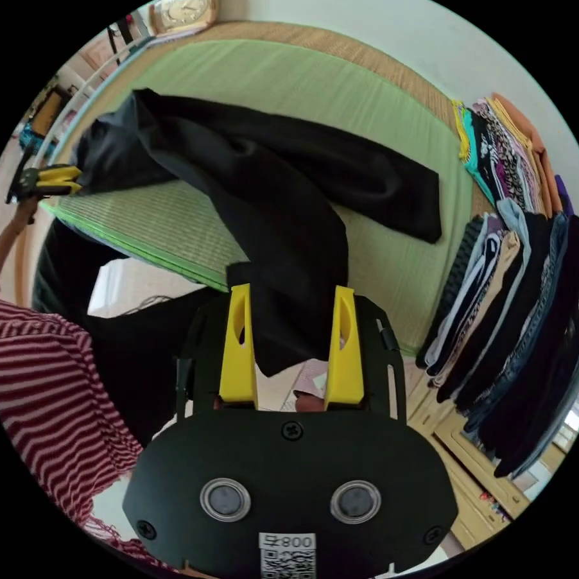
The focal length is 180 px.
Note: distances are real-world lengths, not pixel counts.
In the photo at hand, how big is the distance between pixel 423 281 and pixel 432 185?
0.227 m

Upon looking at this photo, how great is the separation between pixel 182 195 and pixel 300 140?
24.4 cm

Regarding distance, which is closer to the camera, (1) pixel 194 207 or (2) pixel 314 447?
(2) pixel 314 447

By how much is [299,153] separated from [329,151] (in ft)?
0.190

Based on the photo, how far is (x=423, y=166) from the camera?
0.960 ft

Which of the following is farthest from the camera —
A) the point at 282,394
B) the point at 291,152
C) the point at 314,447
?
the point at 282,394

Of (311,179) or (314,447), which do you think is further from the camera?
(311,179)

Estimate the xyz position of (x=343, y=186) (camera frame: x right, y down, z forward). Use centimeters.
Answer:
(9.8, -18.8, 29.0)

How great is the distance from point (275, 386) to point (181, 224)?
105.7cm

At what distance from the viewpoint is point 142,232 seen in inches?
11.05

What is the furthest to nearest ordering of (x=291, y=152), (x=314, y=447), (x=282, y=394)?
1. (x=282, y=394)
2. (x=291, y=152)
3. (x=314, y=447)

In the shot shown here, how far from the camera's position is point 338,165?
277mm

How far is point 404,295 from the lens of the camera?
326mm

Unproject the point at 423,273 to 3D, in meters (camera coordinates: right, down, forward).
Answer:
(0.291, -0.035, 0.328)

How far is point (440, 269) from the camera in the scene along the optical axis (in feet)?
1.081

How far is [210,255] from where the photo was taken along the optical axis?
0.294 m

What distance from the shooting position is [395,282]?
324 mm

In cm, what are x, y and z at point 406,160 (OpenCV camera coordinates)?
(26.1, -29.0, 29.1)

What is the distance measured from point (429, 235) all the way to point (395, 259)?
0.355 feet

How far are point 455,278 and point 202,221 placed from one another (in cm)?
55.0

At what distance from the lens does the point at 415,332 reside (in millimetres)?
330

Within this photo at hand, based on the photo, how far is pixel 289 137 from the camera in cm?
26.6
